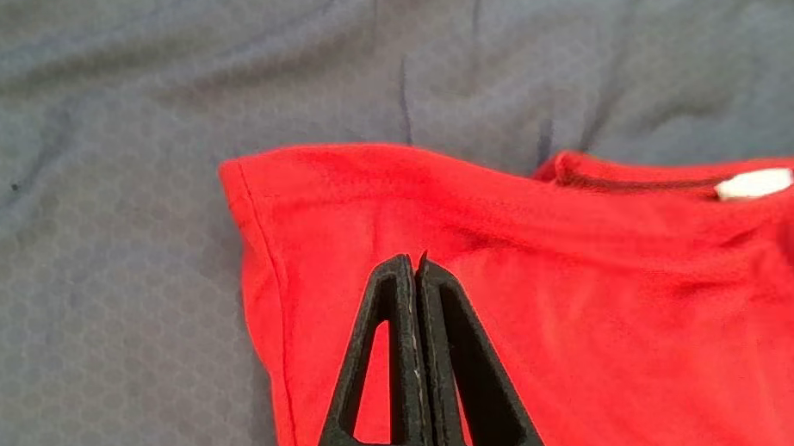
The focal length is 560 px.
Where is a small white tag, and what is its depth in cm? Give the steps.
Position in the image: (754, 184)
Edges: (716, 191), (793, 178)
Apparent span = √((793 − 716)² + (191 − 178)²) = 78 px
Real span ≈ 3.5 cm
Distance from the camera = focal length × real span / apparent span = 560 × 3.5 / 78 = 25.1 cm
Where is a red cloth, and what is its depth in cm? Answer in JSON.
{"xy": [697, 318], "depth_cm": 23.6}
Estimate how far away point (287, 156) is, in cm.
20.4
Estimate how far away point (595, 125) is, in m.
0.251
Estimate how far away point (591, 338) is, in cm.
22.6
